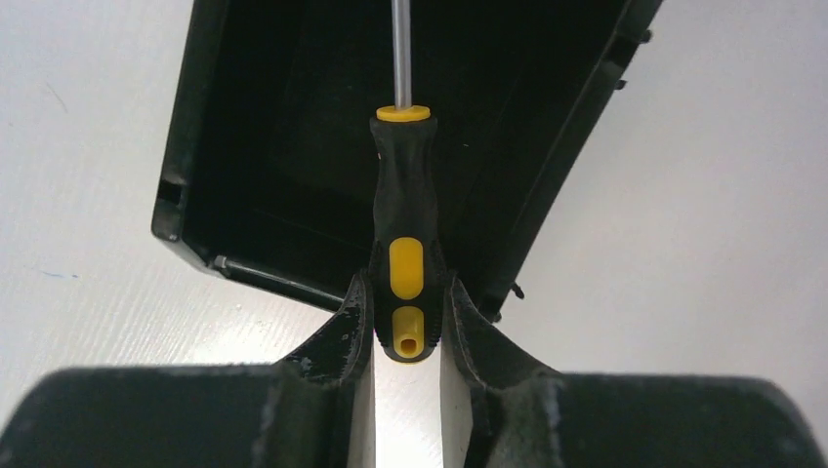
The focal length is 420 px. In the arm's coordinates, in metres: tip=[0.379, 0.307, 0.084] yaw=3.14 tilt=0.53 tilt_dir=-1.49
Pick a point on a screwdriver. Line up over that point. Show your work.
Screwdriver: at (406, 270)
Spot straight below the gripper: (413, 281)
Gap right in the picture ~ -0.001 m
Gap up in the picture ~ 0.016 m
Picture right, in the arm's axes = (cos(yaw), sin(yaw)) = (cos(3.14), sin(3.14)) = (-1.000, 0.002)
Picture up, in the arm's axes = (-sin(yaw), cos(yaw)) = (-0.002, -1.000)
Move = gap right * picture right + gap up * picture up = -0.001 * (-1.000, 0.002) + 0.016 * (-0.002, -1.000) = (0.001, -0.016) m
Target = tip + move = (0.379, 0.307) + (0.001, -0.016) = (0.380, 0.291) m
Length of the move = sqrt(0.001**2 + (-0.016)**2) = 0.016 m
Lined up already (within 0.02 m)? 0.016 < 0.02, so yes
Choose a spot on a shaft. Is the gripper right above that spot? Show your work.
Shaft: at (403, 21)
Spot straight below the gripper: (413, 281)
Gap right in the picture ~ -0.002 m
Gap up in the picture ~ 0.082 m
Picture right, in the arm's axes = (cos(yaw), sin(yaw)) = (cos(3.14), sin(3.14)) = (-1.000, 0.002)
Picture up, in the arm's axes = (-sin(yaw), cos(yaw)) = (-0.002, -1.000)
Move = gap right * picture right + gap up * picture up = -0.002 * (-1.000, 0.002) + 0.082 * (-0.002, -1.000) = (0.002, -0.082) m
Target = tip + move = (0.379, 0.307) + (0.002, -0.082) = (0.381, 0.225) m
Length of the move = sqrt(0.002**2 + (-0.082)**2) = 0.082 m
Lined up (within 0.02 m)? 0.082 >= 0.02, so no
